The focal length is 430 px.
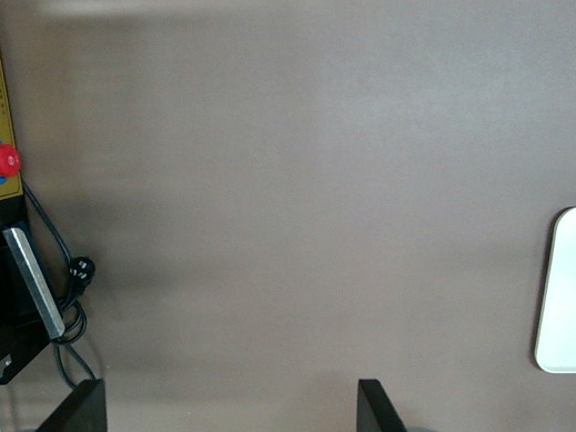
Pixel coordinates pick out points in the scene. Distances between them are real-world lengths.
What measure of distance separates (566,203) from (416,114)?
0.827 feet

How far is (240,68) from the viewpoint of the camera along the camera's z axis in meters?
0.569

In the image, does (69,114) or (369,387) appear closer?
(369,387)

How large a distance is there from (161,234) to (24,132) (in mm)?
226

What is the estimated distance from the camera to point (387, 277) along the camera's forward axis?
630 millimetres

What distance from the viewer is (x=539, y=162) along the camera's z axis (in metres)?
0.604

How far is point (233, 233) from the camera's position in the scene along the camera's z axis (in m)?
0.610

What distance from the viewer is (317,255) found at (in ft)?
2.038

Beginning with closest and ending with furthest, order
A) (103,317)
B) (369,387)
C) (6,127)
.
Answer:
(369,387) < (6,127) < (103,317)

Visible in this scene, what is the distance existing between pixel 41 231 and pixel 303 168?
0.378 meters

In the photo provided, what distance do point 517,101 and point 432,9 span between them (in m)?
0.167

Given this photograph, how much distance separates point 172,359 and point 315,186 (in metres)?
0.340

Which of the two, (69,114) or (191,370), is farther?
(191,370)

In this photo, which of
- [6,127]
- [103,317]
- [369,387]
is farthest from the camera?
[103,317]

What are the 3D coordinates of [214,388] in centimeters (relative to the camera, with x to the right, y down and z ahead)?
(-11.4, 26.8, 65.7)

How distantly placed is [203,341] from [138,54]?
1.355 ft

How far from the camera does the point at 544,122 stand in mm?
593

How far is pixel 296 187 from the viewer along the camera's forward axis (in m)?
0.600

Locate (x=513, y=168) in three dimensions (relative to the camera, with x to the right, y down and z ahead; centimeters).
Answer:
(31.1, -6.5, 60.3)

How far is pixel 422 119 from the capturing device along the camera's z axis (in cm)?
58.6

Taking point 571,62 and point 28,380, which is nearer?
point 571,62

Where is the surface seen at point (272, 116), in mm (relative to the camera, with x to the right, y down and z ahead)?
(-21, -133, 581)

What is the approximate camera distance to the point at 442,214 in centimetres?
61.4
